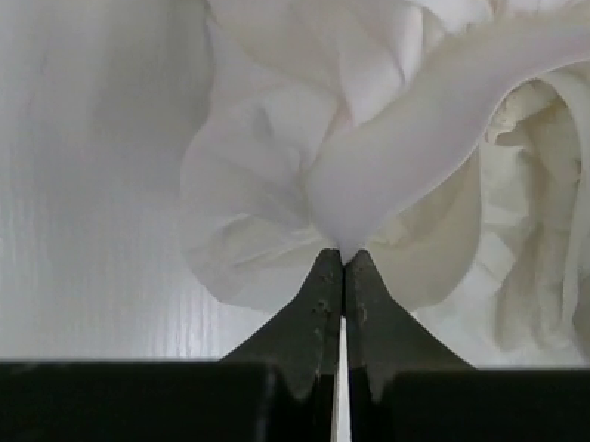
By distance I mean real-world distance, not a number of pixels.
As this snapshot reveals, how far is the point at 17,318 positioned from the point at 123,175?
6.3cm

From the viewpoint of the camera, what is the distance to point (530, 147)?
0.25 meters

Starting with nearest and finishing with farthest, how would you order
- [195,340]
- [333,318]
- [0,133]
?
[333,318], [0,133], [195,340]

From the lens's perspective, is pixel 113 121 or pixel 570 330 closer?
pixel 113 121

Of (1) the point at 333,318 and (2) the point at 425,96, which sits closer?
(1) the point at 333,318

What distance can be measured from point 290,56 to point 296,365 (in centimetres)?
15.7

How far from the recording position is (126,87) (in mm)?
218

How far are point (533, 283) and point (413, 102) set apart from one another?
4.26 inches

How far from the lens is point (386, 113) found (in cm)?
20.8

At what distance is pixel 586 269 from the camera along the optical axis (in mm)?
252

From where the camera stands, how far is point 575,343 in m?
0.26

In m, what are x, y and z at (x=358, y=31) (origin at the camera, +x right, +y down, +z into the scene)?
(0.024, -0.072, 0.215)

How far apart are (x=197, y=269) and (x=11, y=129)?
0.08m

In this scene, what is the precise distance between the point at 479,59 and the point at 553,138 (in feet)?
0.18

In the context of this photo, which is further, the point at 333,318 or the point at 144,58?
the point at 144,58

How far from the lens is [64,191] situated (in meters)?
0.22

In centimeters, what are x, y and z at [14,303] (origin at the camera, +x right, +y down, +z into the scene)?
(-10.0, 2.9, 21.8)

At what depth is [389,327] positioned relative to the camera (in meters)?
0.09

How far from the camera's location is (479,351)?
0.868ft

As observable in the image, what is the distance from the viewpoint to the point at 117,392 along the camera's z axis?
35 mm

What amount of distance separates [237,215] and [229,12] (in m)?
0.08

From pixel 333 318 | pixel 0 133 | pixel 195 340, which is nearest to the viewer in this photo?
pixel 333 318

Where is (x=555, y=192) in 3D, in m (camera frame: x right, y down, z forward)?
(0.116, -0.012, 0.248)
